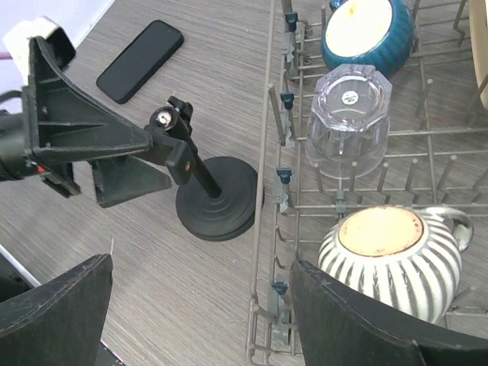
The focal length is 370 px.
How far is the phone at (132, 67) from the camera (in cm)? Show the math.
Physical size: about 15.2 cm
Endpoints: (106, 95), (172, 27)
Size in the image = sqrt((172 - 106)^2 + (95 - 27)^2) = 95 px
Depth = focal length * physical size / size in the image = 370 * 15.2 / 95 = 59.2 cm
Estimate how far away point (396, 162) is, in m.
0.409
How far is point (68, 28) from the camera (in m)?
0.695
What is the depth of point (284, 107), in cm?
36.6
